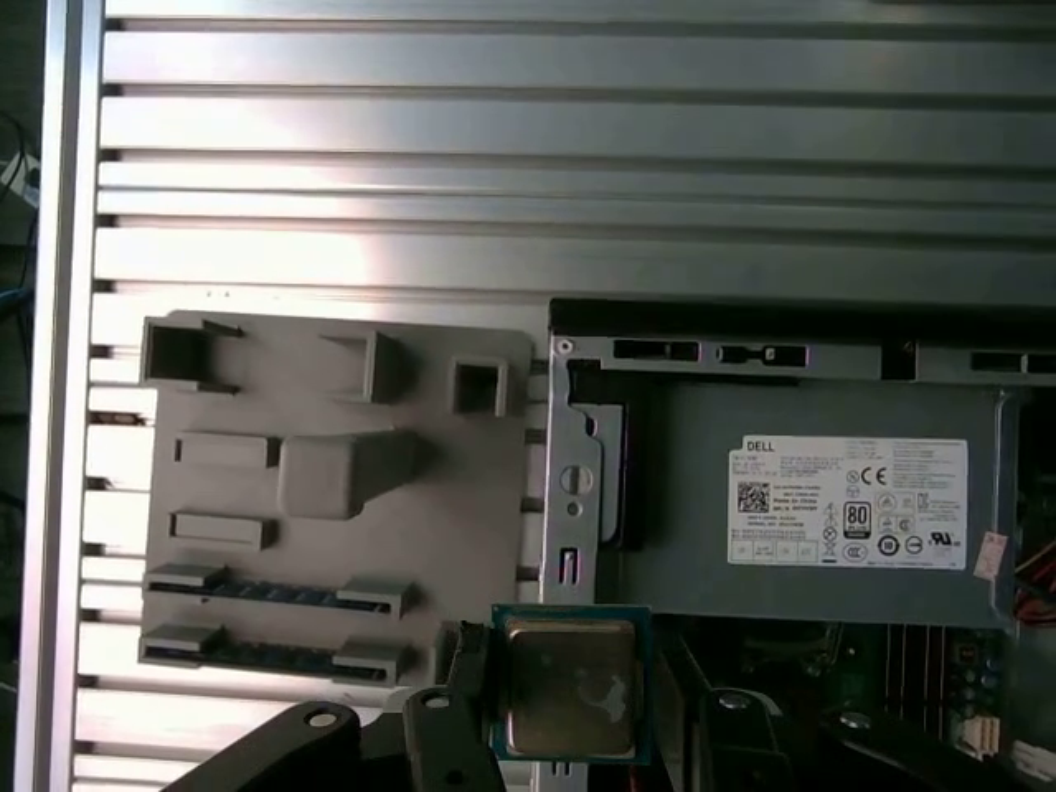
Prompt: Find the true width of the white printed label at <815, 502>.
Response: 4.2 centimeters.

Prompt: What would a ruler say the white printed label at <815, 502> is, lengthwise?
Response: 7.7 centimeters.

